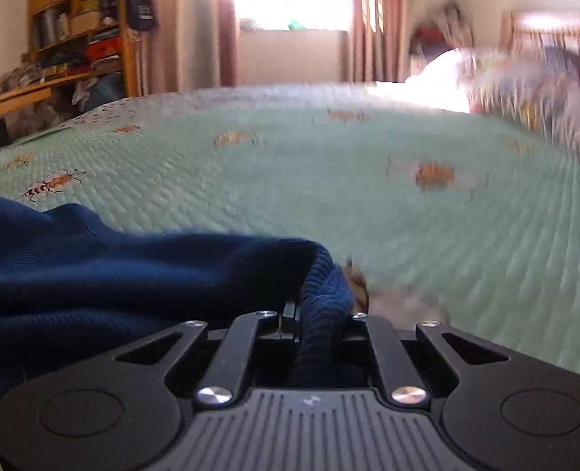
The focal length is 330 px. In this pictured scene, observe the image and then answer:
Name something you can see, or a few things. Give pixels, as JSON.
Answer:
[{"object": "sweater", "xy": [323, 286]}, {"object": "cloth", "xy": [90, 268]}]

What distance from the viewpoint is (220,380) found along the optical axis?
0.06 m

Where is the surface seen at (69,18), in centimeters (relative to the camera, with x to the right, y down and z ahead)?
(-176.9, -164.0, 171.7)

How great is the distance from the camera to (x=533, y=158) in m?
0.47

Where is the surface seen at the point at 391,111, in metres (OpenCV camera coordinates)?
(0.286, -0.355, 0.869)

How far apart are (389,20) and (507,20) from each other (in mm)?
971

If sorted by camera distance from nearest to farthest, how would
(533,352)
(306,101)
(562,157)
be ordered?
1. (533,352)
2. (562,157)
3. (306,101)

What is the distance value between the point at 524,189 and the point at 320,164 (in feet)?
0.95

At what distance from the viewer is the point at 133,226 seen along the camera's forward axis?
1.069ft

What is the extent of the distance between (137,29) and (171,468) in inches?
101.91

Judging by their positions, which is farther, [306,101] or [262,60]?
[262,60]

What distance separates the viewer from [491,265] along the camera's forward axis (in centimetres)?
22.7

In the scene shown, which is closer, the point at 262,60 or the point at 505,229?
the point at 505,229

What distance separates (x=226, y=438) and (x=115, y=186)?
480 millimetres

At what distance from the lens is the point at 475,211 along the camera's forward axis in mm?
310

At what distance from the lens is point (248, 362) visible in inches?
2.82

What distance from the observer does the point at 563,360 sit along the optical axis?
137 millimetres

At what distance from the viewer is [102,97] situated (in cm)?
201.8
